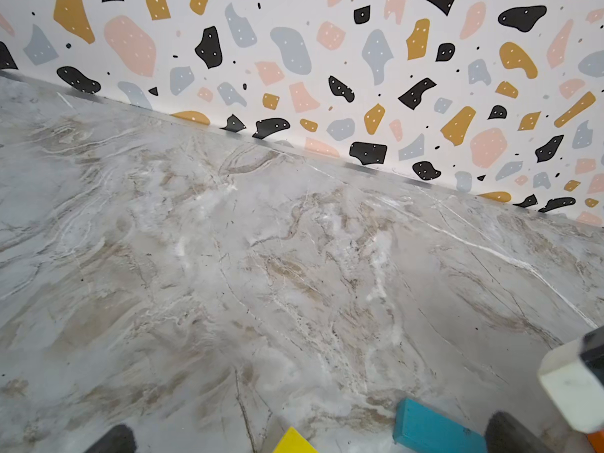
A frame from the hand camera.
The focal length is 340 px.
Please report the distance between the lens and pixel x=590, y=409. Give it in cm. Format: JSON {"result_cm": 14.2}
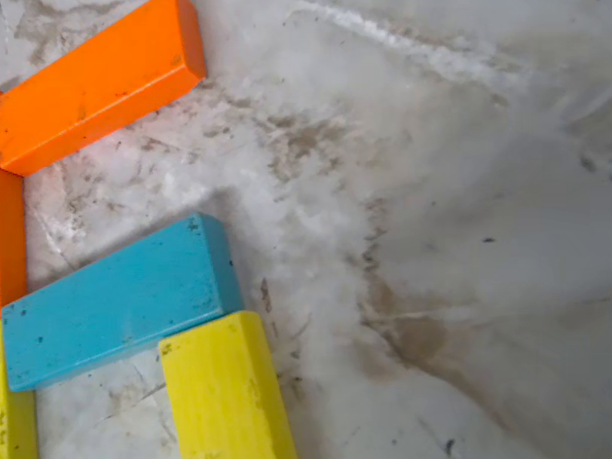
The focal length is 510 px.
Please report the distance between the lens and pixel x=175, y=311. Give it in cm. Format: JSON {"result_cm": 14.3}
